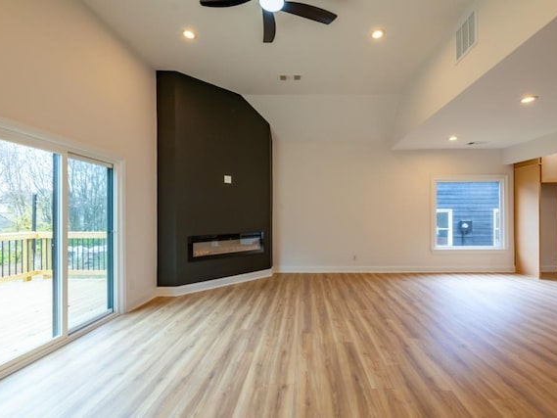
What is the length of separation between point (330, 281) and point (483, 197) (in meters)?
3.78

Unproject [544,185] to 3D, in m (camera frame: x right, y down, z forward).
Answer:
(5.47, -0.48, 5.48)

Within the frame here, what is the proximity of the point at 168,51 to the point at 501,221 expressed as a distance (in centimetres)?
677

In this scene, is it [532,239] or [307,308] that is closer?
[307,308]

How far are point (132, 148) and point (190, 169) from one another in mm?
842

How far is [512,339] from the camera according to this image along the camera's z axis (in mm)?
2599

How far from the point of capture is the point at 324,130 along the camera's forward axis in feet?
18.2

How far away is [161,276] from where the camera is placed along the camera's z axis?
13.4ft

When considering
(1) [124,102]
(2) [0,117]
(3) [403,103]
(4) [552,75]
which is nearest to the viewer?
(2) [0,117]

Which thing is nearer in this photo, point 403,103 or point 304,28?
point 304,28

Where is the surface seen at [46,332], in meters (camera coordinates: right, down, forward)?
(-2.11, 1.12, 2.54)

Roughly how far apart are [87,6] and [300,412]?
4005 mm

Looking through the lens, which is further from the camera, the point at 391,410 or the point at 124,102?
the point at 124,102

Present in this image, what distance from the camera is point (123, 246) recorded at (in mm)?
3376

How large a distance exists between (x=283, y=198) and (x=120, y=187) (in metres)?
3.22

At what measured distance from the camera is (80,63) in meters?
2.73

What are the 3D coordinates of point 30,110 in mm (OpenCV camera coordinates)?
(-1967, -787, 2229)

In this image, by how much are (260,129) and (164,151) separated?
1869 mm

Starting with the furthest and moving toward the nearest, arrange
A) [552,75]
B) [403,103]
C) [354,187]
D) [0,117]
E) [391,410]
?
[354,187] → [403,103] → [552,75] → [0,117] → [391,410]

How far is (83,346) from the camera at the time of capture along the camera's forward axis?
2.57m

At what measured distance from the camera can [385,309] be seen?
3.42 meters

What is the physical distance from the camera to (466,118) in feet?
11.9

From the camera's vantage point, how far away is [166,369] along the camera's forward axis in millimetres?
2145
